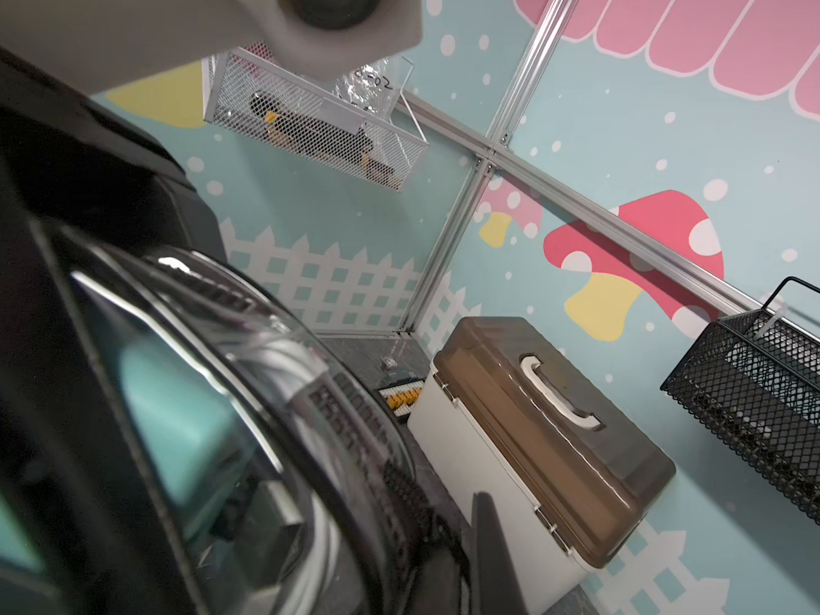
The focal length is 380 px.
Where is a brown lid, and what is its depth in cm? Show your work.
Position in the image: (587, 462)
Edge pixels: (450, 338), (639, 520)
Size in the image = sqrt((639 - 450)**2 + (520 - 338)**2) = 262 px
Actual size ~ 31.5 cm
Depth = focal length * actual size / size in the image = 380 * 31.5 / 262 = 45.7 cm
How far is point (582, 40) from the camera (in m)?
0.660
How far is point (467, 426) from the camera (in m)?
0.527
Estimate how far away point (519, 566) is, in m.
0.473
